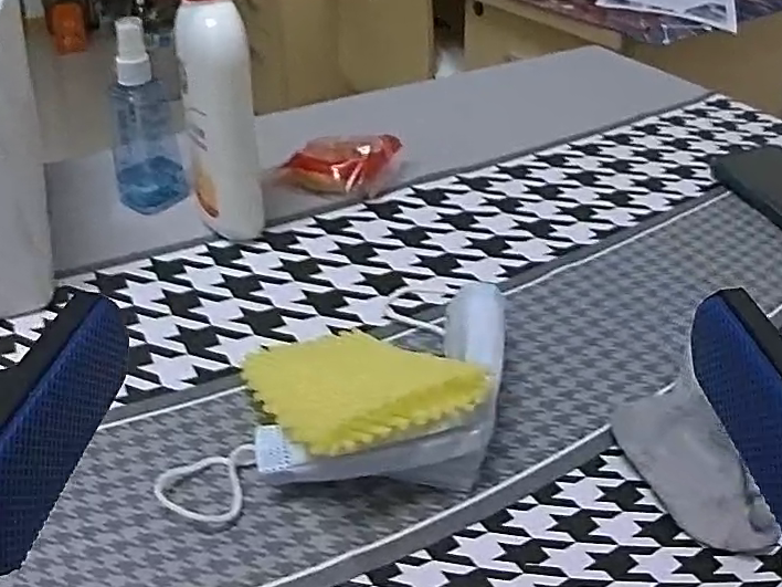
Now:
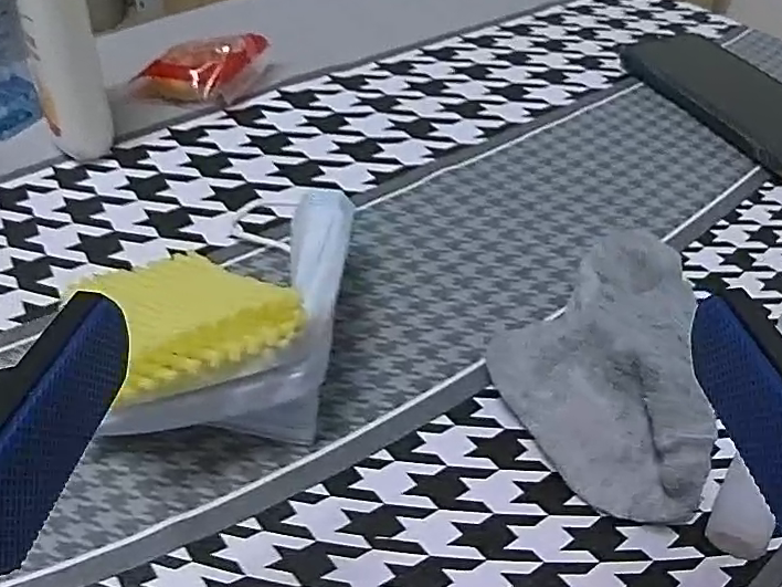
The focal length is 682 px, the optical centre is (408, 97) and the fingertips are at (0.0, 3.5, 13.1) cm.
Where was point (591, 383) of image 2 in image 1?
[699, 443]
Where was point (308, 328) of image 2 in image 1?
[489, 396]
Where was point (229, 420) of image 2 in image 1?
[407, 470]
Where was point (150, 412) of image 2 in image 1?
[343, 463]
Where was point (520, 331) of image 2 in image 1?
[638, 402]
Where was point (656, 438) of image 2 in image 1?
[748, 485]
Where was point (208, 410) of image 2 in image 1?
[397, 461]
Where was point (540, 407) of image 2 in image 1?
[657, 462]
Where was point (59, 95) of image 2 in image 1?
[220, 182]
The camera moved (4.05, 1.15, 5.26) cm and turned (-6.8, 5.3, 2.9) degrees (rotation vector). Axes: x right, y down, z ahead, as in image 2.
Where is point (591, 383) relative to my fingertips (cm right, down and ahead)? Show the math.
Match in image 1: (699, 443)
Lens distortion: too large to triangulate
Depth ~ 19.7 cm
Right of the camera ~ 5.8 cm
Down from the camera ~ 9.1 cm
Offset = (right, down, depth) - fingertips = (5.8, 9.1, 19.7) - (0.0, 3.5, 13.1) = (5.8, 5.6, 6.6) cm
Would closing now pinch that exact spot? no
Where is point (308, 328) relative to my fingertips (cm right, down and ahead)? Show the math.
Match in image 1: (489, 396)
Lens distortion: too large to triangulate
Depth ~ 18.9 cm
Right of the camera ~ -2.9 cm
Down from the camera ~ 6.7 cm
Offset = (right, down, depth) - fingertips = (-2.9, 6.7, 18.9) - (0.0, 3.5, 13.1) = (-2.9, 3.2, 5.8) cm
Would closing now pinch that exact spot? no
